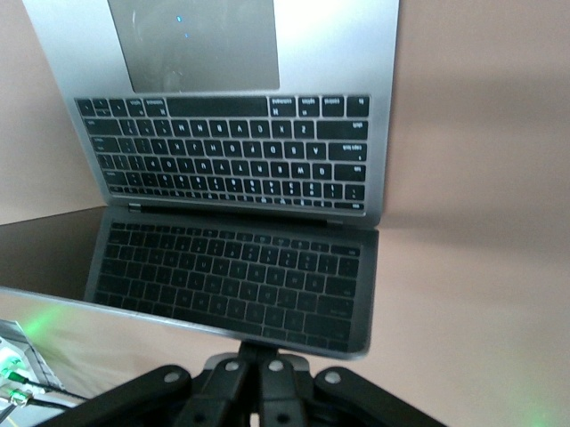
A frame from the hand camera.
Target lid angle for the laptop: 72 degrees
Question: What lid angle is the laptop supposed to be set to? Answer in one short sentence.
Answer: The laptop lid should be set to 72 degrees.

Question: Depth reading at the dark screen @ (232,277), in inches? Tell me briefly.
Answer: Around 10.2 in.

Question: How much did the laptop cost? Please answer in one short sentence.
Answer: I can't tell the laptop's price from a photo.

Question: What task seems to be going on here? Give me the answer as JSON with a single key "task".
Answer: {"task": "possibly reaching toward or handling an open laptop, though the exact task is unclear"}

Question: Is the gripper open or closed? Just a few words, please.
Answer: It looks closed.

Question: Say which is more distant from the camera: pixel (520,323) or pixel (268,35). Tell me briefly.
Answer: Pixel (520,323), by depth.

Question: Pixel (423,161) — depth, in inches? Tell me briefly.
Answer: 11.0 in.

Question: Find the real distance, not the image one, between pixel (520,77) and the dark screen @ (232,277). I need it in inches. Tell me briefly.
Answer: They're about 9.7 in apart.

